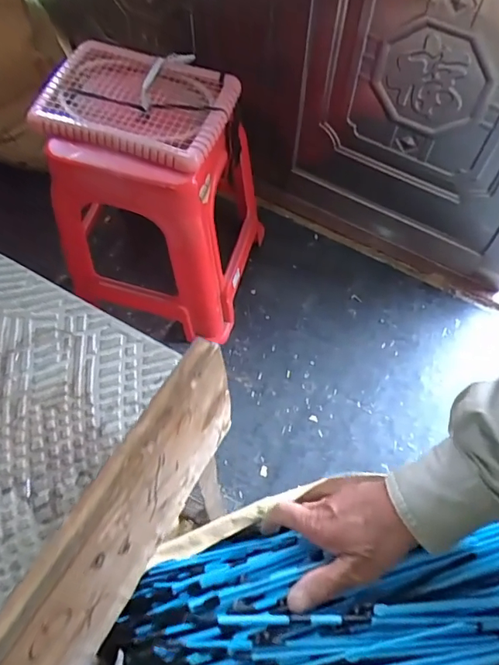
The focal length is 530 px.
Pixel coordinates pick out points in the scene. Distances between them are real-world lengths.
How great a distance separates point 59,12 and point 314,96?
0.69m

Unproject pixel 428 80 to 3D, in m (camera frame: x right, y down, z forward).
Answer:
(0.320, -0.450, 0.938)

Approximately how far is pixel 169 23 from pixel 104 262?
1.802ft

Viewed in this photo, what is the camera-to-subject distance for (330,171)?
4.048 feet

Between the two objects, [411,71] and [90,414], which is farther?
[411,71]

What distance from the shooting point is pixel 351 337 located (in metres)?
1.23

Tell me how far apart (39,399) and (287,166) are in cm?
112.4

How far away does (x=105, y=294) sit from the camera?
1.12 m

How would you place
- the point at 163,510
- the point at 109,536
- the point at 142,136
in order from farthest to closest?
the point at 142,136 → the point at 163,510 → the point at 109,536

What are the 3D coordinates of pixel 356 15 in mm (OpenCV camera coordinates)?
(197, -582, 967)

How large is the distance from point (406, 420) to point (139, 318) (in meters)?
0.64

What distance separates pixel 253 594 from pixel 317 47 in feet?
3.37

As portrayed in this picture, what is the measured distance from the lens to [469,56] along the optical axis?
87.7cm

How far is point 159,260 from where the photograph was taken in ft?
3.90

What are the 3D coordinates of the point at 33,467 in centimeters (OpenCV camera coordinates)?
(-15.1, 9.5, 36.9)

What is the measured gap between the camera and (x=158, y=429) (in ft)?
0.94

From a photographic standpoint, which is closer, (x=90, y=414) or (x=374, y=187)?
(x=90, y=414)

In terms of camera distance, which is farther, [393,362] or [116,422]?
[393,362]

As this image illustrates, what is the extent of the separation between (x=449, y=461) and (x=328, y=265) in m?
0.98

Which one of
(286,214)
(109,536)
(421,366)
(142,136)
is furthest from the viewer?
(286,214)

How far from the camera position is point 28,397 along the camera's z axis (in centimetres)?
39.3

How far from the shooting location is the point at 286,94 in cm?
126.7

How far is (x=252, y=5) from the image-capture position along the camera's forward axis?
109.4 cm
